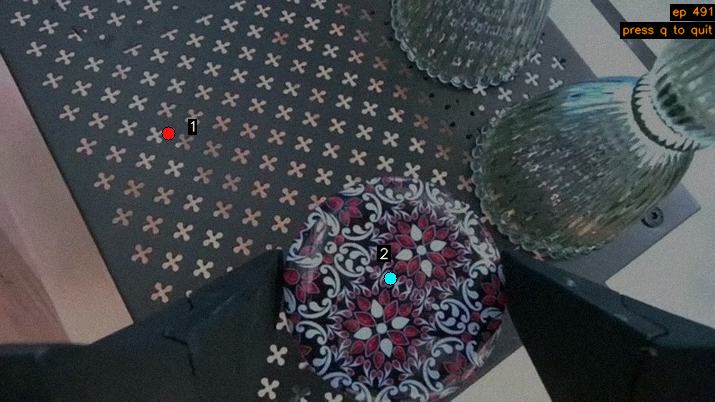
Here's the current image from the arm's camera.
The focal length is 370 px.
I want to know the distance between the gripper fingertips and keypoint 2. 1.8 cm
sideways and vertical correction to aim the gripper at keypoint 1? Left 8.4 cm and up 3.2 cm
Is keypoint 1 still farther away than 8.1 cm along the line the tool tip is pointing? No
